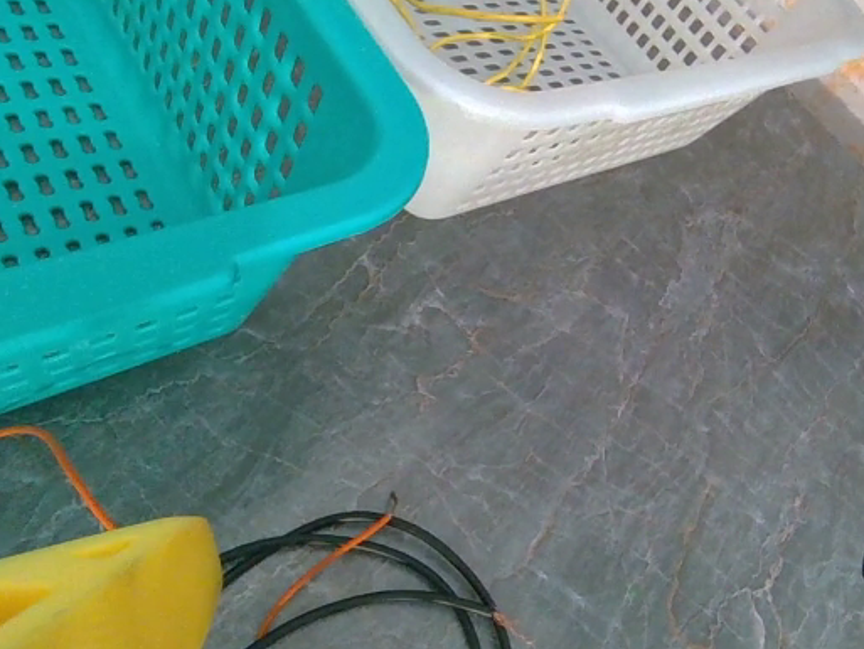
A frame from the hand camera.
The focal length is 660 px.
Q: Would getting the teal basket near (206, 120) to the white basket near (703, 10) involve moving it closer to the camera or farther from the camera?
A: farther
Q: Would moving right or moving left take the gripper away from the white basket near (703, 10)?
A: left
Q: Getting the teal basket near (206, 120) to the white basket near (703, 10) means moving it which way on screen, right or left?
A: right
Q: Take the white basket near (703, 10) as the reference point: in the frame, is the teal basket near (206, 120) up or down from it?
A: down
